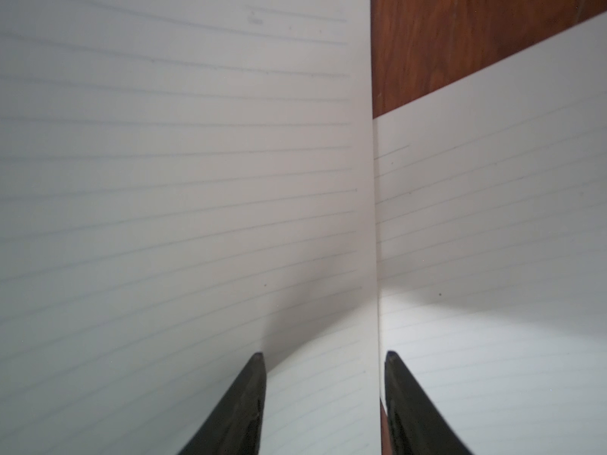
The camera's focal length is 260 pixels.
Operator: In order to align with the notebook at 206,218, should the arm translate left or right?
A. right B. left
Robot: B
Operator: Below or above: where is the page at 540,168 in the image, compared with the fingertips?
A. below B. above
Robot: B
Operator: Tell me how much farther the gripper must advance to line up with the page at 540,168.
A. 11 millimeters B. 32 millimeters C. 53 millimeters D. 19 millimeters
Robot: B
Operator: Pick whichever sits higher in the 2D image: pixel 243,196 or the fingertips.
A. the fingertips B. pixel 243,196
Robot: B
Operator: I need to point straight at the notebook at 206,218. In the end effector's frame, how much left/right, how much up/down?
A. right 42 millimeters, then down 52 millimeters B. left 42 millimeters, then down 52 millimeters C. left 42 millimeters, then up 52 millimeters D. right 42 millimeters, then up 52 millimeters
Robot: C
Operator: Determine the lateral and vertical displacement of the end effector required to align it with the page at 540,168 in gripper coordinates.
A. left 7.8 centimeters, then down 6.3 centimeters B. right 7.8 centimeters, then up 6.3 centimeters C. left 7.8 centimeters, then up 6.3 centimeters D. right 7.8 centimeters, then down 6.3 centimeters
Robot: B
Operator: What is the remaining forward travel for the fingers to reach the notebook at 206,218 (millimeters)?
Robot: 14 millimeters.
